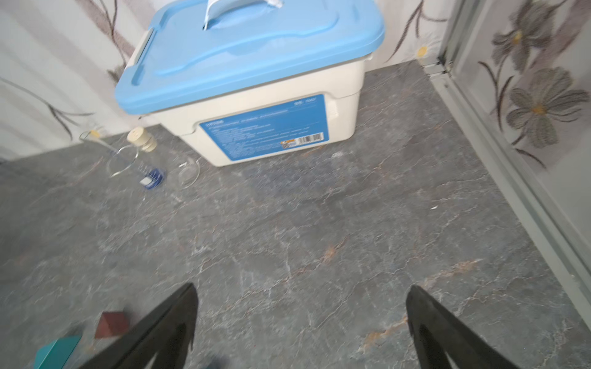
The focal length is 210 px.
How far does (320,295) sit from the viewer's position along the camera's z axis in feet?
0.89

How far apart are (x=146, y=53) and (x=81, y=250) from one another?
359mm

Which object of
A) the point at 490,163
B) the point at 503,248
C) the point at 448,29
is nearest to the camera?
the point at 503,248

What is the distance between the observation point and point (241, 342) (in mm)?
265

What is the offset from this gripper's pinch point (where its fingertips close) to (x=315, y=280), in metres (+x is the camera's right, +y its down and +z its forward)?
(0.022, 0.077, 0.186)

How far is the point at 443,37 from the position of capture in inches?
17.68

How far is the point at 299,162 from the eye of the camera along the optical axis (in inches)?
14.92

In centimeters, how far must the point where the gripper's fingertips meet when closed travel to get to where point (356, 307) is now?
20.2

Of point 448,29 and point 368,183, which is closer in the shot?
point 368,183

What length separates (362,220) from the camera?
0.31m

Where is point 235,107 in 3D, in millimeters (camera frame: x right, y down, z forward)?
(-81, -85, 263)

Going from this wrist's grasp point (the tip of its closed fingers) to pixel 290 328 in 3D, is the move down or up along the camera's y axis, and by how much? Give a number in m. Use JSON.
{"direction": "down", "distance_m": 0.125}

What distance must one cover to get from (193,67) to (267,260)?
10.39 inches

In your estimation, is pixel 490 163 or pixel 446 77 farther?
pixel 446 77

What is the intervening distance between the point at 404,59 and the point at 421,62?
1.50 inches

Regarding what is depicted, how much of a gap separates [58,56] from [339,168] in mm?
561

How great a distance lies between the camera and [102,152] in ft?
1.74

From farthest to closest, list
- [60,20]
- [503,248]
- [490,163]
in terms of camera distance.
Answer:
[60,20], [490,163], [503,248]

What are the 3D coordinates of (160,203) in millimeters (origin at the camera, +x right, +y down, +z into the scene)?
(-271, 44, 404)

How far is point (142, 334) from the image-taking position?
0.07m

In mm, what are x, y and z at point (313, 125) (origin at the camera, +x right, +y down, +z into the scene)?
(21, -75, 311)

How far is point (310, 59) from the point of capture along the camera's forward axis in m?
0.22

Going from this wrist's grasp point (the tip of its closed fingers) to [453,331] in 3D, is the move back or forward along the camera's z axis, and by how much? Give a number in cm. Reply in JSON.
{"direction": "back", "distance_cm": 2.8}

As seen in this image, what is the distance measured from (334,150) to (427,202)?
16.3 cm

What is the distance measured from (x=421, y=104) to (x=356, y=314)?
351mm

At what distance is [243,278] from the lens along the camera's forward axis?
0.30m

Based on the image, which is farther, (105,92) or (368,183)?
(105,92)
